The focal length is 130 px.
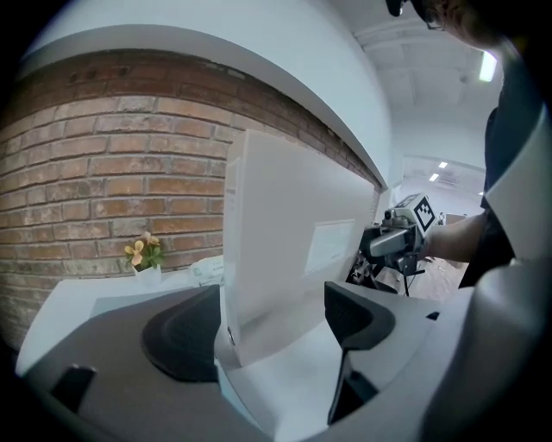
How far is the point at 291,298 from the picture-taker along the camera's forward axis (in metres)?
0.137

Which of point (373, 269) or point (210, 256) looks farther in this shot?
point (373, 269)

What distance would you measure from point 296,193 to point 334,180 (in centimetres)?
4.5

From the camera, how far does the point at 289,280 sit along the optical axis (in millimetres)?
124

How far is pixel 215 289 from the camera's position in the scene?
7.5cm

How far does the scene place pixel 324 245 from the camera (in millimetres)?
140

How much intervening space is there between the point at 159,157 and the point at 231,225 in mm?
375

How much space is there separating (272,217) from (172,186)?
0.371 meters

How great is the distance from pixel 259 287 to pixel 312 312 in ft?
0.456

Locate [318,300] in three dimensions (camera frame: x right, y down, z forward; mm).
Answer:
(74, 127, 183)

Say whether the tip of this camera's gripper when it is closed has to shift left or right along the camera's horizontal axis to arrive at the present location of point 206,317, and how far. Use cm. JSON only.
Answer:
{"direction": "left", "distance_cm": 4.6}

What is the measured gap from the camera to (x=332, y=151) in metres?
0.729

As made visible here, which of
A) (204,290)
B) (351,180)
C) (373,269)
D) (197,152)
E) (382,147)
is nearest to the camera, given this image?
(204,290)

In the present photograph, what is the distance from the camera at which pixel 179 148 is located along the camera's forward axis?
293 millimetres

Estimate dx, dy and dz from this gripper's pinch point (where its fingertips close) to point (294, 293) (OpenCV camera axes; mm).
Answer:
(18, 31, 29)

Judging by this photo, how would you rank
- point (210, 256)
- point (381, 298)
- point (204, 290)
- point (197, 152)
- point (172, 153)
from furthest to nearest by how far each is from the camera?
point (210, 256) > point (197, 152) > point (172, 153) > point (204, 290) > point (381, 298)

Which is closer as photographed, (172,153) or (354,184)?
(354,184)

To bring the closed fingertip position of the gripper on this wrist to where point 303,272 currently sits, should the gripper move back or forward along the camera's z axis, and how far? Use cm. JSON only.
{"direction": "forward", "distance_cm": 2.3}

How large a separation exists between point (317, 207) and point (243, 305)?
123mm

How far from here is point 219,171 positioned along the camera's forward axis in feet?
1.260

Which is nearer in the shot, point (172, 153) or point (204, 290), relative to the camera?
point (204, 290)

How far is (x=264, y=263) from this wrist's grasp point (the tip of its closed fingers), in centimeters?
2.2

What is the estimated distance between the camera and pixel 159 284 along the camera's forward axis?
0.930ft

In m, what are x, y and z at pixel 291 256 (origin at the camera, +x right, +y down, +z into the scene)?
(0.018, 0.034, 0.122)

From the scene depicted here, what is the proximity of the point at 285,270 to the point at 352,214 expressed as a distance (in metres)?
0.118

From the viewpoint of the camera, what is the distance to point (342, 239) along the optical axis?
0.535ft

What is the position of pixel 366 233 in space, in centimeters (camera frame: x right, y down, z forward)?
(21.9, 2.9, 26.6)
